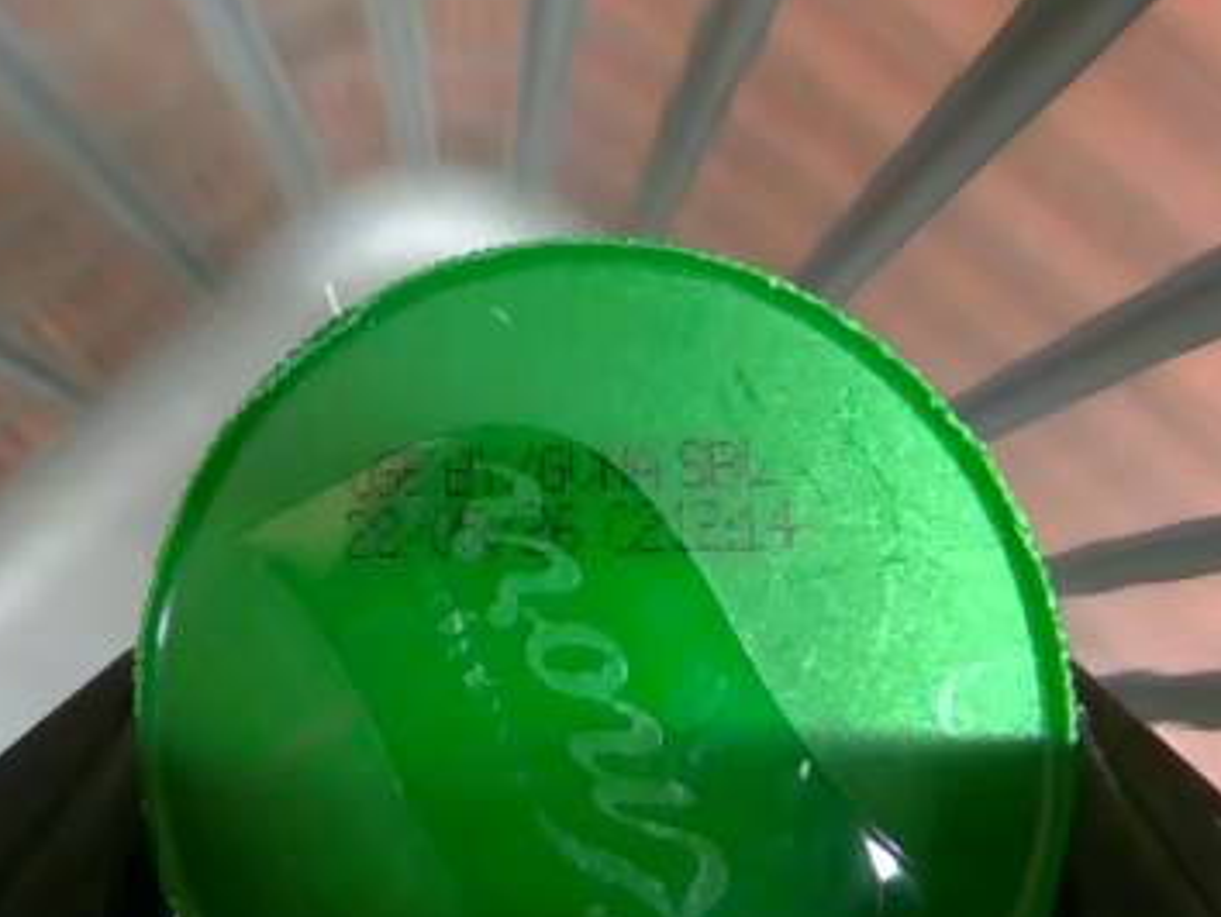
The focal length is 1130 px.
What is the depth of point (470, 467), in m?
0.075
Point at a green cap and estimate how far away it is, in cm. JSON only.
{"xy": [605, 663], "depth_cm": 7.2}
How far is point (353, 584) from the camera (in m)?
0.073
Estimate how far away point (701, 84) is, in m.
0.184
